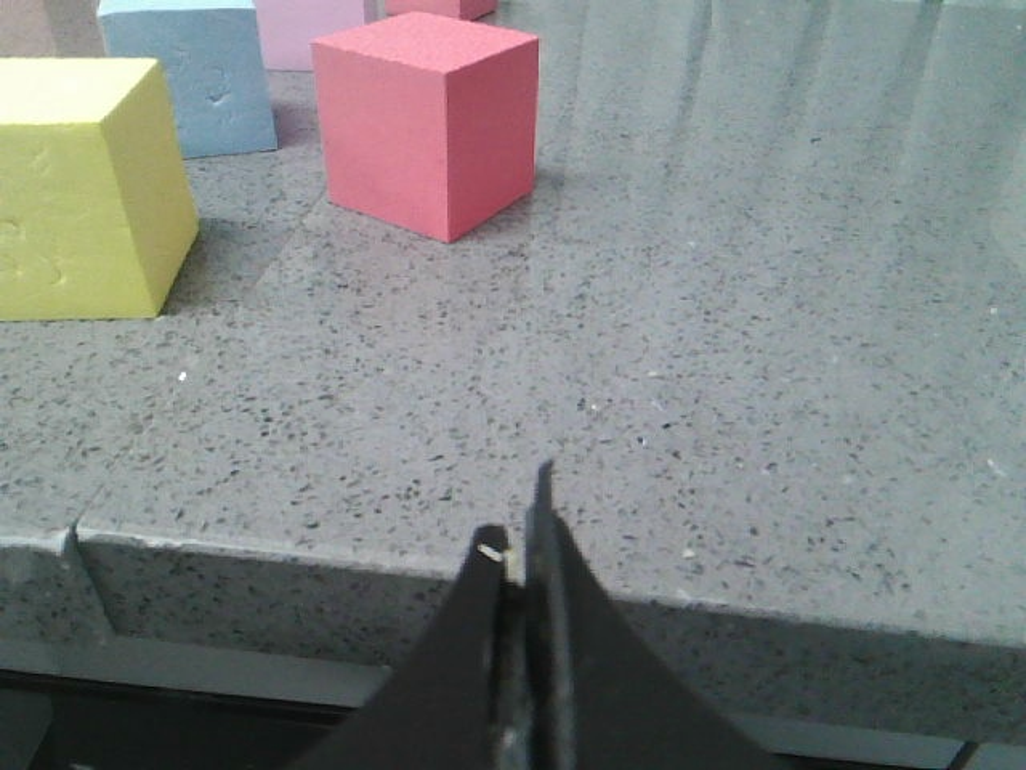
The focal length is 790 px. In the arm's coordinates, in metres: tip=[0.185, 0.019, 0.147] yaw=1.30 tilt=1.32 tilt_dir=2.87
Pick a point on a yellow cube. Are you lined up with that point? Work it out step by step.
Yellow cube: pixel (80, 183)
Where the gripper would land if lowered vertically: (527, 744)
Error right in the picture: about -0.120 m
Error up in the picture: about 0.131 m
Picture right, in the arm's axes = (cos(yaw), sin(yaw)) = (cos(1.30), sin(1.30)) = (0.267, 0.964)
Picture up, in the arm's axes = (-sin(yaw), cos(yaw)) = (-0.964, 0.267)
Move = error right * picture right + error up * picture up = -0.120 * (0.267, 0.964) + 0.131 * (-0.964, 0.267) = (-0.158, -0.081) m
Target = tip + move = (0.185, 0.019) + (-0.158, -0.081) = (0.027, -0.062) m
Length of the move = sqrt((-0.158)^2 + (-0.081)^2) = 0.178 m
Lined up (within 0.02 m)? 0.178 >= 0.02, so no
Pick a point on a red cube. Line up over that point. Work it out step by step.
Red cube: pixel (425, 121)
Where the gripper would land if lowered vertically: (527, 744)
Error right in the picture: about -0.030 m
Error up in the picture: about 0.192 m
Picture right, in the arm's axes = (cos(yaw), sin(yaw)) = (cos(1.30), sin(1.30)) = (0.267, 0.964)
Picture up, in the arm's axes = (-sin(yaw), cos(yaw)) = (-0.964, 0.267)
Move = error right * picture right + error up * picture up = -0.030 * (0.267, 0.964) + 0.192 * (-0.964, 0.267) = (-0.193, 0.022) m
Target = tip + move = (0.185, 0.019) + (-0.193, 0.022) = (-0.008, 0.041) m
Length of the move = sqrt((-0.193)^2 + 0.022^2) = 0.194 m
Lined up before the move (within 0.02 m)? 0.194 >= 0.02, so no
